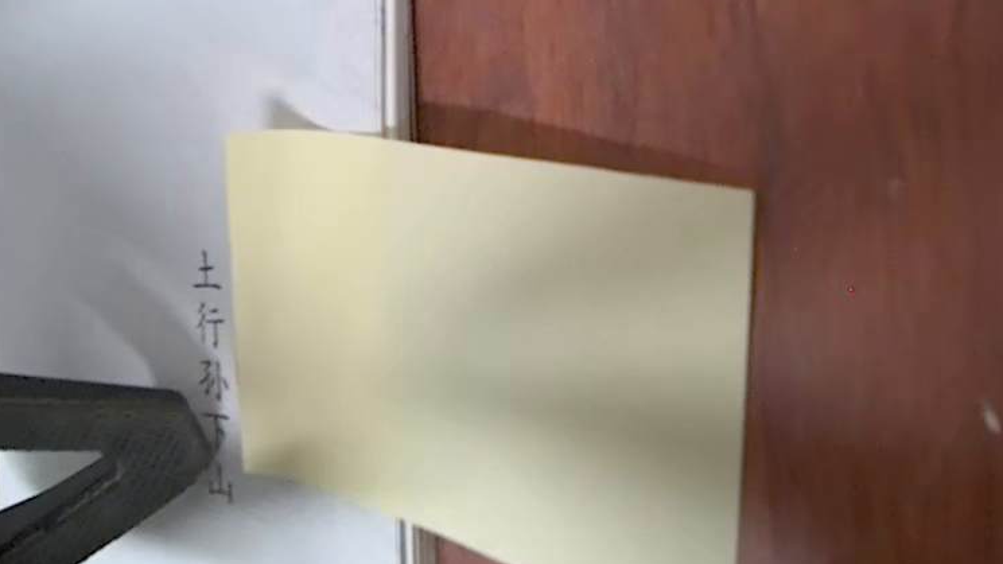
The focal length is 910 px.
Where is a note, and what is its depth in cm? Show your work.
Position in the image: (486, 315)
Edges: (458, 541), (510, 159)
Apparent span = √((510 - 458)² + (541 - 159)²) = 386 px
True span ≈ 5.1 cm
Depth = focal length × true span / apparent span = 910 × 5.1 / 386 = 12.0 cm
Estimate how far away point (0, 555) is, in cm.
15.1
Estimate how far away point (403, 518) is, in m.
0.13
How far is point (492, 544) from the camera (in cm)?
12.3
